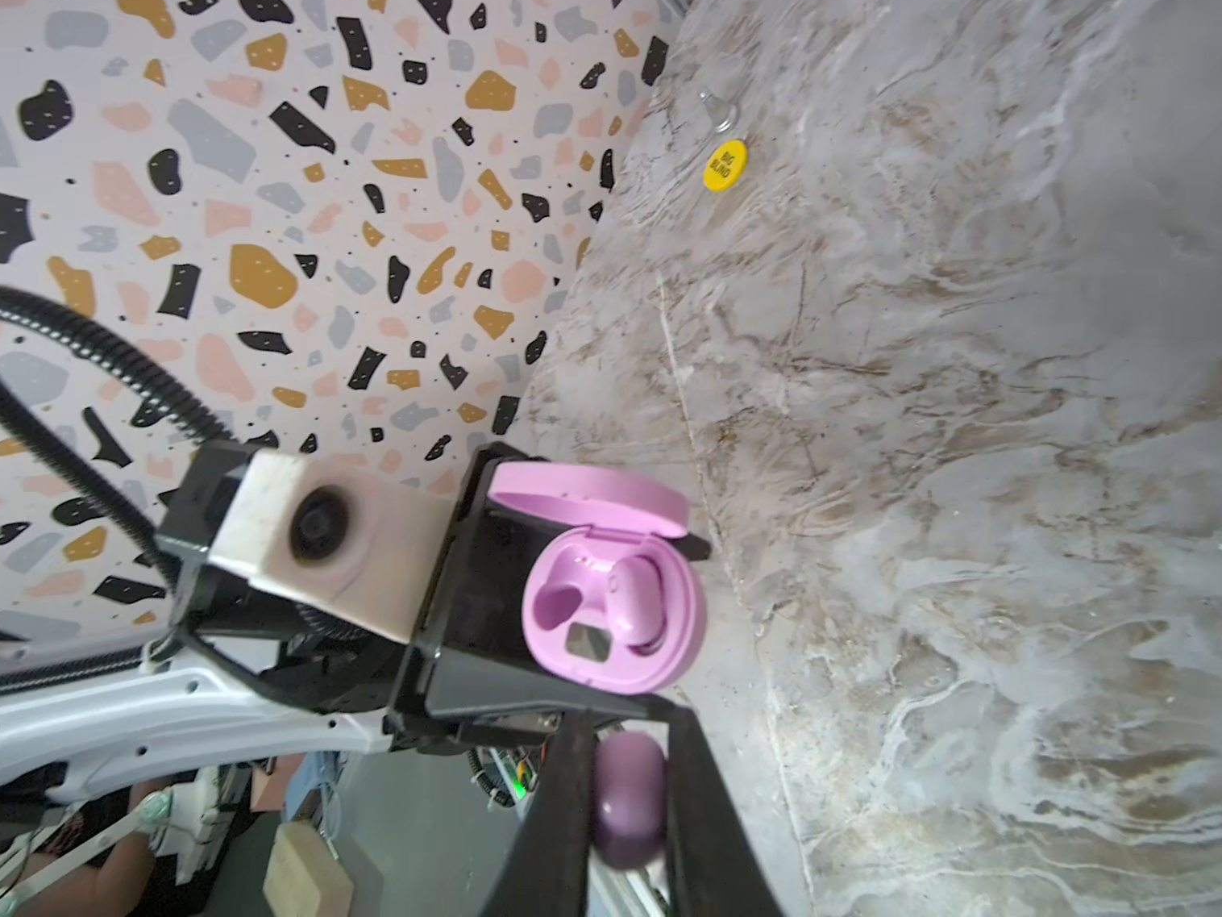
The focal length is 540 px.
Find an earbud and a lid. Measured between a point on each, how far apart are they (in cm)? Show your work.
Earbud: pixel (634, 592), depth ≈ 14.2 cm
Lid: pixel (575, 495), depth ≈ 13.2 cm
Offset in the image plane ≈ 2.9 cm
Depth offset = 14.2 − 13.2 = 1.0 cm
Straight-line distance = √(offset in the image plane² + depth offset²) = √(2.9² + 1.0²) = 3.1 cm
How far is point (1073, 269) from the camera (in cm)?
31.7
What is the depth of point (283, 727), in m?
0.337
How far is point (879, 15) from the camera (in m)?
0.469
